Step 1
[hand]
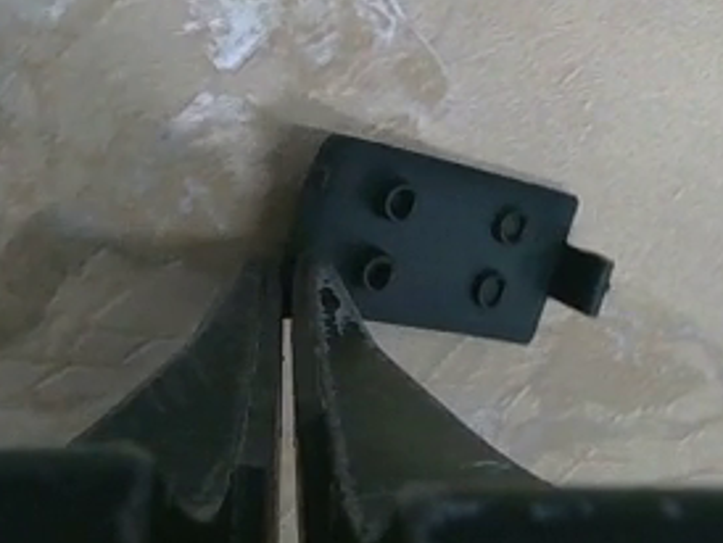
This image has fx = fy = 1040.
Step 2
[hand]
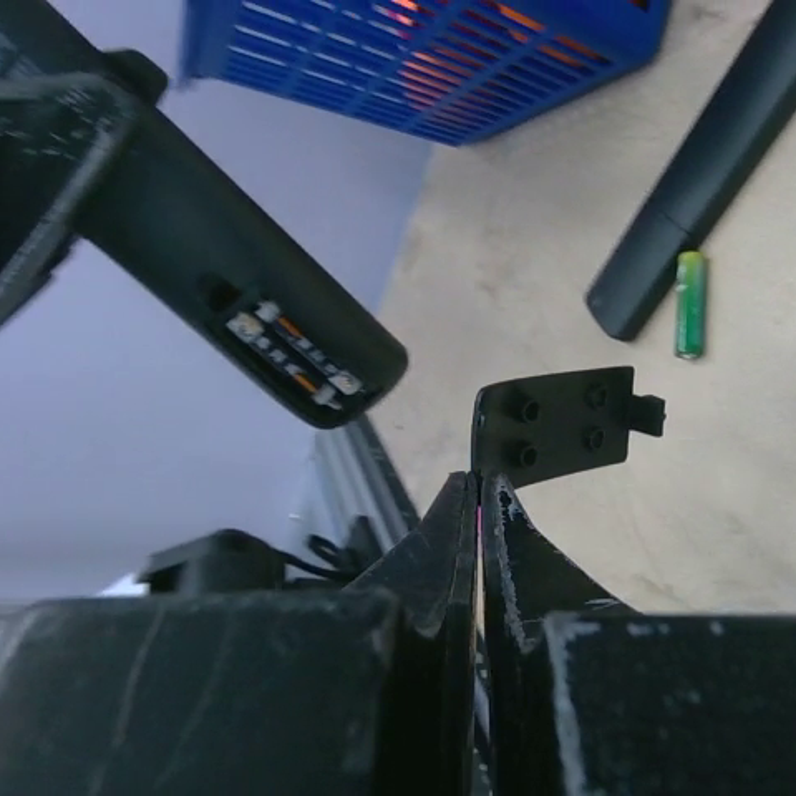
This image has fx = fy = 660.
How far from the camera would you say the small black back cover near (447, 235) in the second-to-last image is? Approx. 16 cm
